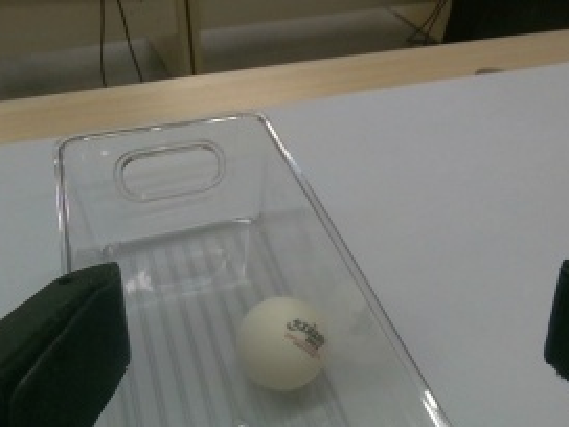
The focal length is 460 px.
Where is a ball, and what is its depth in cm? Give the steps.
Position in the image: (283, 342)
Edge pixels: (281, 296), (281, 390)
Span in the image = 390 - 296 = 94 px
Physical span: about 4.0 cm
Depth = focal length * physical span / span in the image = 460 * 4.0 / 94 = 19.6 cm
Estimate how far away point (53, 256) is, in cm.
25.6
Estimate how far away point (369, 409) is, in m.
0.21
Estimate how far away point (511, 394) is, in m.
0.22
